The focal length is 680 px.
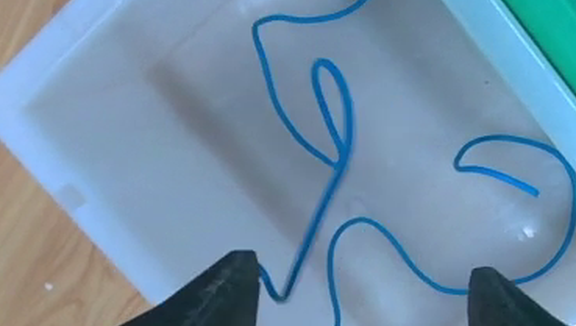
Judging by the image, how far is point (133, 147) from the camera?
0.211 metres

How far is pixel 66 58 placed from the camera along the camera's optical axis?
0.175m

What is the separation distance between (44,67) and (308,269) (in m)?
0.120

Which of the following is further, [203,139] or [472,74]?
[203,139]

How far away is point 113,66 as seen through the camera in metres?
0.201

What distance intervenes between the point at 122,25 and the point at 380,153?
0.102m

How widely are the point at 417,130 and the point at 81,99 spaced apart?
11.0cm

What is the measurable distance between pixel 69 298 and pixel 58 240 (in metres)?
0.025

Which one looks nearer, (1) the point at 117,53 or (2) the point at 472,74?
(1) the point at 117,53

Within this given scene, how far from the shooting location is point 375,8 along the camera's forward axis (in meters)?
0.228

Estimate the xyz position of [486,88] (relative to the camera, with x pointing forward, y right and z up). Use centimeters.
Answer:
(22.6, 6.8, 2.6)

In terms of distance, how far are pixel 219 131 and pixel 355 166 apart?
0.051 metres

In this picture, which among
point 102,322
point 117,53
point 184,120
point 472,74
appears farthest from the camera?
point 102,322

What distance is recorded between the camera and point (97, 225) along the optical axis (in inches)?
7.26

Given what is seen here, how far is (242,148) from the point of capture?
252 mm

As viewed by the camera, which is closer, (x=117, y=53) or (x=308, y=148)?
(x=117, y=53)

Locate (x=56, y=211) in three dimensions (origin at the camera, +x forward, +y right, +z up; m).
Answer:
(0.278, -0.090, -0.019)

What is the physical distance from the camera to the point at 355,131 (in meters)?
0.241

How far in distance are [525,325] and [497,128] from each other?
0.455ft

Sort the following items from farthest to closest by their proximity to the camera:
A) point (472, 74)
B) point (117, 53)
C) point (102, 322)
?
point (102, 322) > point (472, 74) > point (117, 53)

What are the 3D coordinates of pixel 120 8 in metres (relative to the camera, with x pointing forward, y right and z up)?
(0.169, -0.040, 0.037)

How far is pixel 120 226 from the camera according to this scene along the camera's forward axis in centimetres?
18.4

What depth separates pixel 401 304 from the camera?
0.251 m
